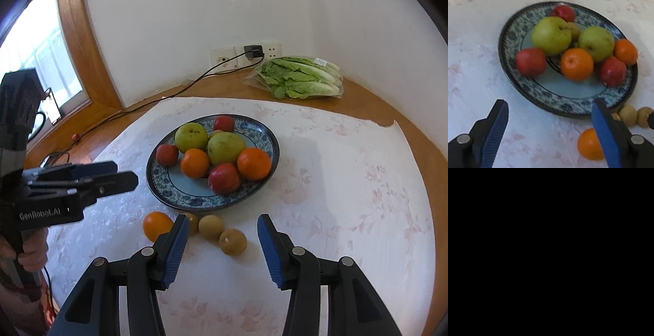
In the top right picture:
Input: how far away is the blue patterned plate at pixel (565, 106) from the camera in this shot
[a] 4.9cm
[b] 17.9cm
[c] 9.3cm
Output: [b] 17.9cm
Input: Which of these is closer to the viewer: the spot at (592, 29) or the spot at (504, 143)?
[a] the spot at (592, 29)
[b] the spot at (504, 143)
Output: [b] the spot at (504, 143)
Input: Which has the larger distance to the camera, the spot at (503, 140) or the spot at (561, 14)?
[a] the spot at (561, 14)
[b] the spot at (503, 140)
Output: [a] the spot at (561, 14)
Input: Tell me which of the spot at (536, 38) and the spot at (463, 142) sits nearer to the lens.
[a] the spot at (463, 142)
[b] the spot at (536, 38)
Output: [a] the spot at (463, 142)
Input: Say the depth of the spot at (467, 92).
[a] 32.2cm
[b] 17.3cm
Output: [b] 17.3cm
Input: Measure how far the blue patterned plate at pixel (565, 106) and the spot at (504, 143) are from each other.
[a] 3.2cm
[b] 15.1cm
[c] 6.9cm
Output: [c] 6.9cm
